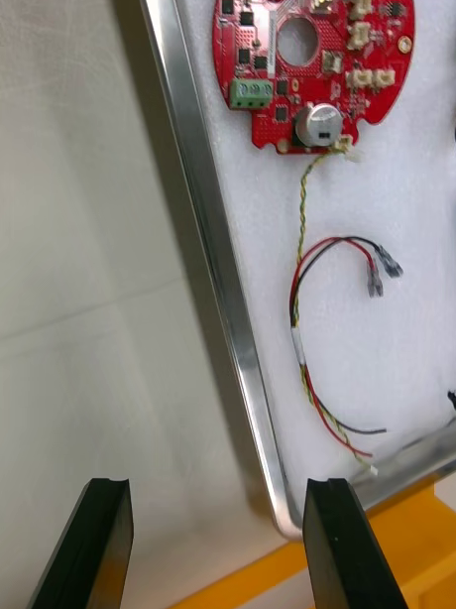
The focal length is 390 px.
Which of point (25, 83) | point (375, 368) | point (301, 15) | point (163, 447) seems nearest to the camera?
point (25, 83)

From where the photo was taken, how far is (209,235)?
0.17 metres

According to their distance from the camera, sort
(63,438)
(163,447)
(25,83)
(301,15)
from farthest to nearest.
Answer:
(163,447)
(63,438)
(301,15)
(25,83)

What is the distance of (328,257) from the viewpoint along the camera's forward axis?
0.22 metres

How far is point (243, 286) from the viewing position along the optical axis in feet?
0.68

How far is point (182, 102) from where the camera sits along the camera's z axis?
155 mm

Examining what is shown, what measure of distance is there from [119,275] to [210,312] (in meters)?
0.05

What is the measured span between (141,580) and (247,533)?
0.07m

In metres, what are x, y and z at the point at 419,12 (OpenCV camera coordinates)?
(0.097, -0.148, 0.196)

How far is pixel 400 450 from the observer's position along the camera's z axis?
29.5 centimetres

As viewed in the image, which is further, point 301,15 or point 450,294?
point 450,294

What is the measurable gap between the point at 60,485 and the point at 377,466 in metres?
0.22

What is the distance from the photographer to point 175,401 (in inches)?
8.47

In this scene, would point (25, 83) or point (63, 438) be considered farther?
point (63, 438)

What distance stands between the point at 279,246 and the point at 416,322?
0.393 feet

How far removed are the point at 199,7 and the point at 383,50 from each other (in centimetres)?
9.1

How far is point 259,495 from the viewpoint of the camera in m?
0.26

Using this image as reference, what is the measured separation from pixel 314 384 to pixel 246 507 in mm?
94

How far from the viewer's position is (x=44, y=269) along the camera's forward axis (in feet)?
0.56

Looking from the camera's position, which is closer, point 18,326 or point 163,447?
point 18,326

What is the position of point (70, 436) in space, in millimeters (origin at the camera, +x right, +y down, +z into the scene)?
(-81, 68, 199)

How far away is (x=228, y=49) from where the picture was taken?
165 mm

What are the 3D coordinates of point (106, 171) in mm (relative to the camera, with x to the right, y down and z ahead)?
(-53, -58, 168)
